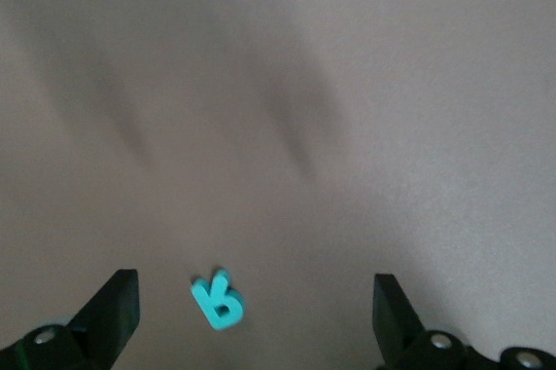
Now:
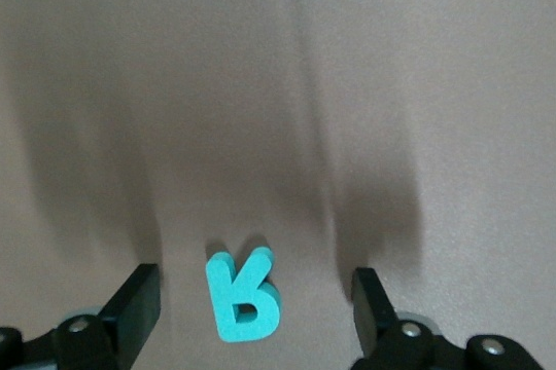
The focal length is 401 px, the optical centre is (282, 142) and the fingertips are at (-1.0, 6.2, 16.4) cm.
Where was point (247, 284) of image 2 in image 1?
[218, 294]
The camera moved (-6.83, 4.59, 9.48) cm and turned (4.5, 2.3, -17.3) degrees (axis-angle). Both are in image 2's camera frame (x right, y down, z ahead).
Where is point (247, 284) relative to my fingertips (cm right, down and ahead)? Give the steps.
Same point in image 1: (218, 294)
Lens distortion: small
Corrected for the turn = (218, 294) rotated by (-4.5, -2.3, 17.3) degrees = (150, 303)
Shift in x = 150 - 247 = -97 px
Pixels from centre = 150 - 282 = -132 px
Depth = (focal length * move right - pixels from centre * move ahead) / shift = (401 * (-6.83) - (-132) * 9.48) / (-97) = (-2738.83 - (-1251.36)) / (-97) = -1487.47 / (-97) = 15.3 cm
Right of the camera = (x - centre x) * depth / focal length = (247 - 282) * 15.3 / 401 = -1.3 cm
Down from the camera = (y - centre y) * depth / focal length = (284 - 142) * 15.3 / 401 = 5.4 cm
From the fingertips = (right, down, depth) - fingertips = (-1.3, 5.4, 15.3) - (-1.0, 6.2, 16.4) = (-0.3, -0.8, -1.1) cm
Between the fingers? yes
